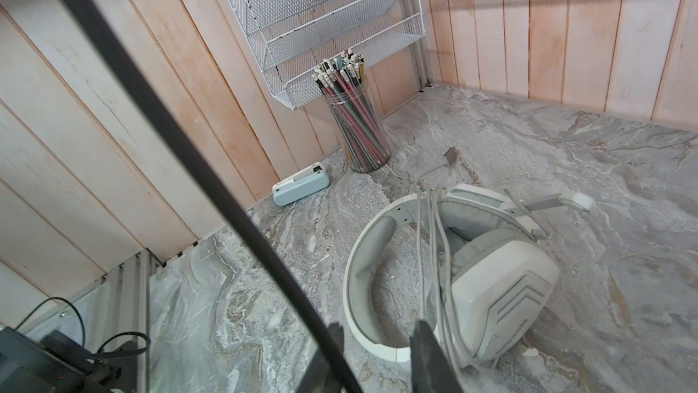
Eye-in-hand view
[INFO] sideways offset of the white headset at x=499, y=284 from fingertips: Right by 94 mm.
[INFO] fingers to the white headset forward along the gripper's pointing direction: 103 mm.
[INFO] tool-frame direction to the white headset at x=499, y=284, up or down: Down.
